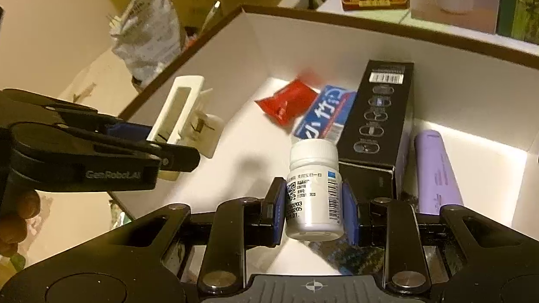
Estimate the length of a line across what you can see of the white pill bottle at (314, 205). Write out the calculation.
True size ≈ 4.5 cm
Edge pixels: (314, 139), (314, 241)
Size in pixels = 241 - 139 = 102 px
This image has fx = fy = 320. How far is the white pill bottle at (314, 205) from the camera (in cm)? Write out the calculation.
Distance from the camera = focal length × true size / size in pixels = 320 × 4.5 / 102 = 14.1 cm
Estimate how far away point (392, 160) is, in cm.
20.4
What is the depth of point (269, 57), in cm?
40.6
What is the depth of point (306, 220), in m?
0.123
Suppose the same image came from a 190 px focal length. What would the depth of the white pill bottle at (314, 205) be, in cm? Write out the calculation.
Distance from the camera = focal length × true size / size in pixels = 190 × 4.5 / 102 = 8.4 cm
